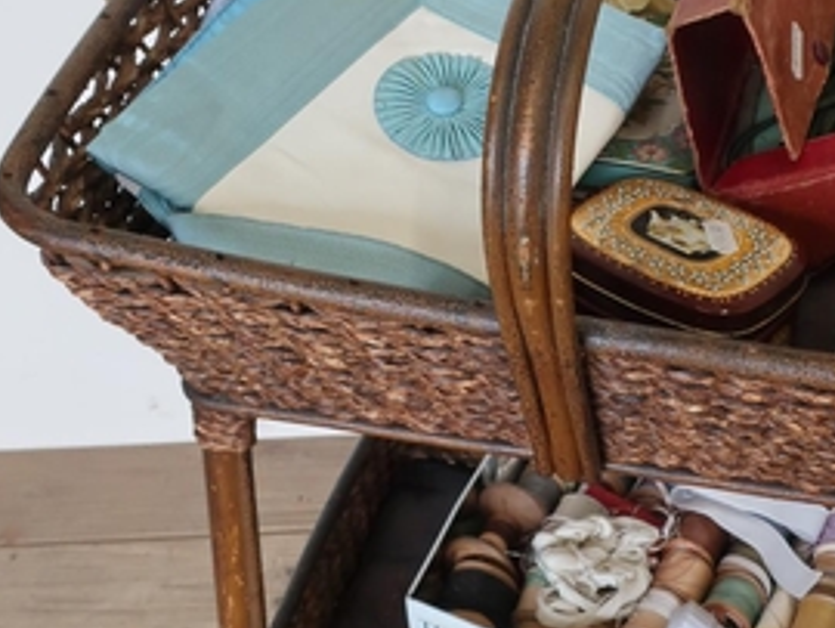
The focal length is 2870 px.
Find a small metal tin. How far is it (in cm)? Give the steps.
Location: (681, 261)
Endpoints: (573, 233), (802, 292)
Span in pixels = √((802 − 573)² + (292 − 233)²) = 236 px
True span ≈ 9.7 cm
Depth = focal length × true span ÷ span in pixels = 2870 × 9.7 ÷ 236 = 118.0 cm
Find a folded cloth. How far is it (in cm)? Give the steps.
Location: (351, 106)
Endpoints: (115, 174), (654, 26)
Span in pixels = √((654 − 115)² + (174 − 26)²) = 559 px
True span ≈ 24.0 cm
Depth = focal length × true span ÷ span in pixels = 2870 × 24.0 ÷ 559 = 123.2 cm
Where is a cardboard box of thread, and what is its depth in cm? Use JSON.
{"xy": [647, 614], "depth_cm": 138.8}
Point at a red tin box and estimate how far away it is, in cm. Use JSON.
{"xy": [790, 54], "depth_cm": 121.3}
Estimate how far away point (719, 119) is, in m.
1.258
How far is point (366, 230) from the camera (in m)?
1.199
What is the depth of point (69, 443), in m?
1.766
